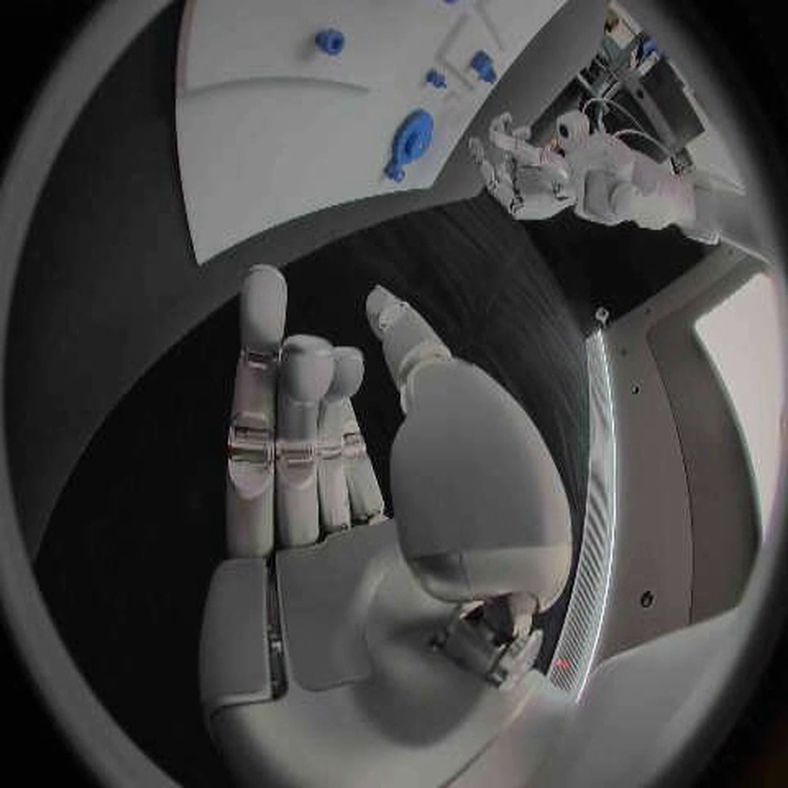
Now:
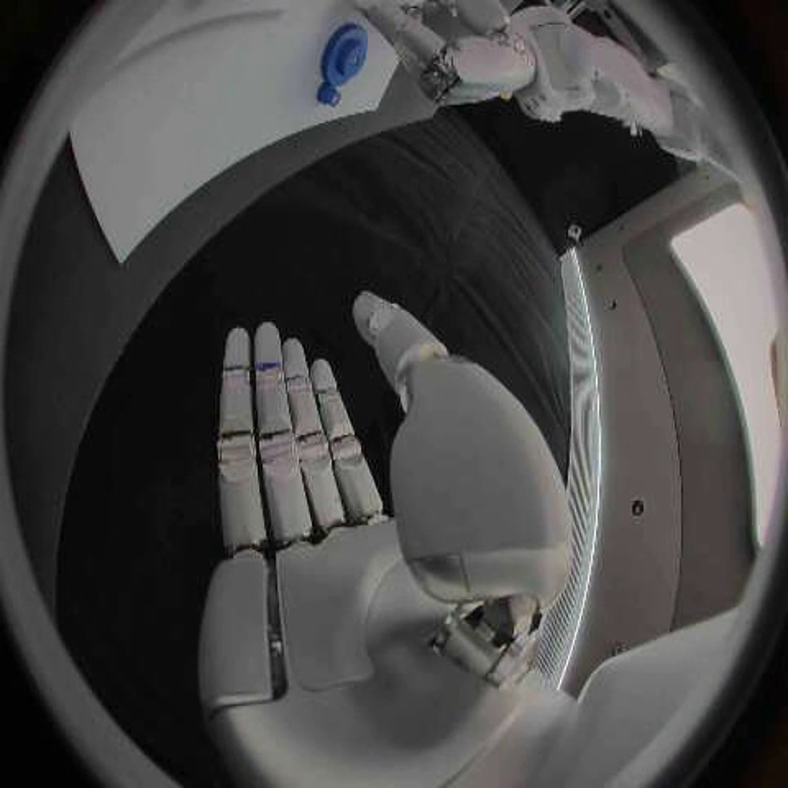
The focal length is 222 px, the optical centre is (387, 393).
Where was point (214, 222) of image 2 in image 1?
[282, 258]
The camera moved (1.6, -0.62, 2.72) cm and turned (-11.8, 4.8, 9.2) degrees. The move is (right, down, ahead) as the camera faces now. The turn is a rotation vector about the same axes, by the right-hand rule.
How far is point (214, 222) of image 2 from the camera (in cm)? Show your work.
Same point in image 1: (282, 258)
Lens distortion: too large to triangulate
Depth ≈ 16.8 cm
